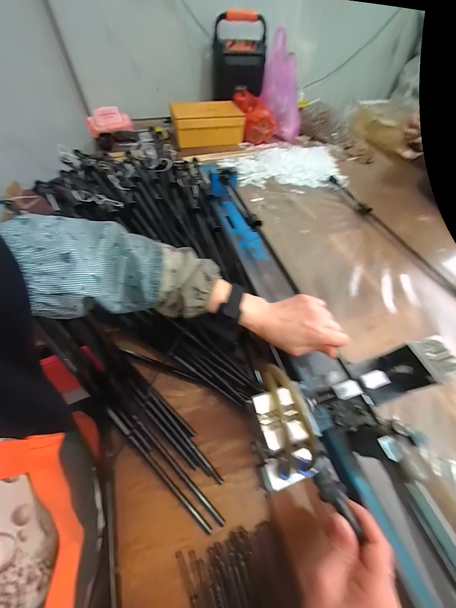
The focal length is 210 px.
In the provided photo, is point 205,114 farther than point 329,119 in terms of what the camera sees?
No

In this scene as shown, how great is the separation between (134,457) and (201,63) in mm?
1327

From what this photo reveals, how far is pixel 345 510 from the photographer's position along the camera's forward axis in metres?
0.22

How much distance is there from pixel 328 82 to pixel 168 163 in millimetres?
1073

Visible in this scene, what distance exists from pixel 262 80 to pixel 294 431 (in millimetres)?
1232

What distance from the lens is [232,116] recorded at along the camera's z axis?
2.802ft

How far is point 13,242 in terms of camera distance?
0.575ft

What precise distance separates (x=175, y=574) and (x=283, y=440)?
236 mm

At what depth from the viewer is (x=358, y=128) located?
1103mm

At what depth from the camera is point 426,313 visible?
0.49 metres

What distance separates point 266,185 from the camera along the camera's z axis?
29.98 inches

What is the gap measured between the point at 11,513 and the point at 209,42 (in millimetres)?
1331

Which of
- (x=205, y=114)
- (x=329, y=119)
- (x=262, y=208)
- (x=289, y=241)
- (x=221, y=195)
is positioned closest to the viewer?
(x=221, y=195)

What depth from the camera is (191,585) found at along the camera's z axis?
25.6cm

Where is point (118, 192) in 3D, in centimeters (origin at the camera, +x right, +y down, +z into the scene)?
(-25.7, -26.1, 49.9)

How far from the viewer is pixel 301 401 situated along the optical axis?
22.8 centimetres

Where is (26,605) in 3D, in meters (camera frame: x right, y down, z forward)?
(-0.132, 0.198, 0.139)

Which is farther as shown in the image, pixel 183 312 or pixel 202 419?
pixel 202 419

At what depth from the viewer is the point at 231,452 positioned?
33.3 cm

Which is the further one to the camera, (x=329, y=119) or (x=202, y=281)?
(x=329, y=119)

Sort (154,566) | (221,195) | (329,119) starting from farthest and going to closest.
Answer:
(329,119), (221,195), (154,566)

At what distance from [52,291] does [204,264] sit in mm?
159

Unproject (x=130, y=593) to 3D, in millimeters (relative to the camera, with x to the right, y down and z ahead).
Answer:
(-116, 342, 251)
